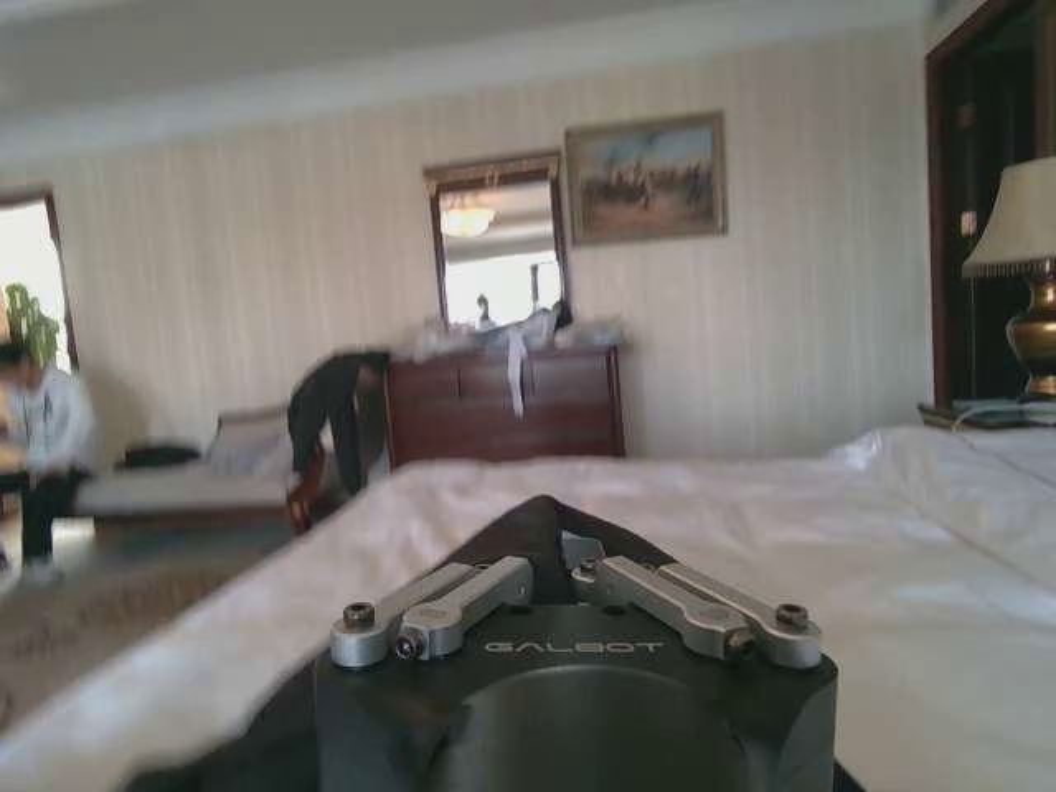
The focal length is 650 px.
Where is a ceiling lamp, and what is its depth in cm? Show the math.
Position in the image: (464, 221)
Edge pixels: (445, 211), (485, 230)
Apparent size = √((485 − 445)² + (230 − 211)²) = 44 px
Real size ≈ 24.5 cm
Distance from the camera = focal length × real size / apparent size = 650 × 24.5 / 44 = 361.9 cm
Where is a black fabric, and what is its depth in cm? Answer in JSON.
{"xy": [324, 396], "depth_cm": 289.0}
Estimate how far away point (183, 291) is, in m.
3.857
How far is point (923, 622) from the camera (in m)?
0.638
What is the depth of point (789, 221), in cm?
328.9
